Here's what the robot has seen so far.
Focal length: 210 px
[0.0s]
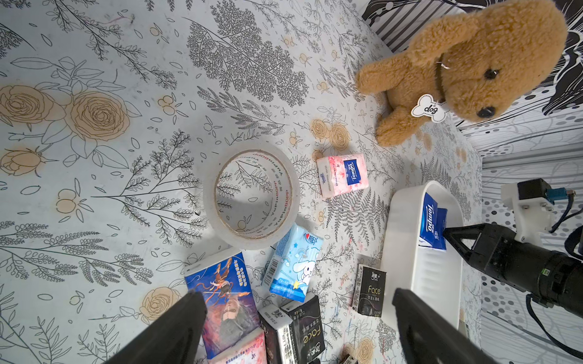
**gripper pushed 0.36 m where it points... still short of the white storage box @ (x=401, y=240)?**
No.

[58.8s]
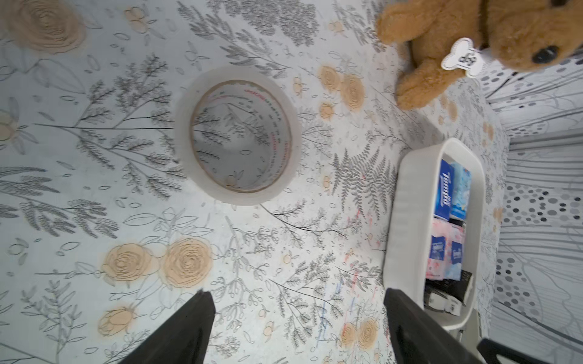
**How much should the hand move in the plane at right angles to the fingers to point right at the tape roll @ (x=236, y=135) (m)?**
0.056 m left, 0.037 m up.

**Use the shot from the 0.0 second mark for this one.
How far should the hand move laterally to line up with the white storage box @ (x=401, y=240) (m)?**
0.169 m right.

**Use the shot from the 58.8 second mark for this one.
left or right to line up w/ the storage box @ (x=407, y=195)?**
Right.

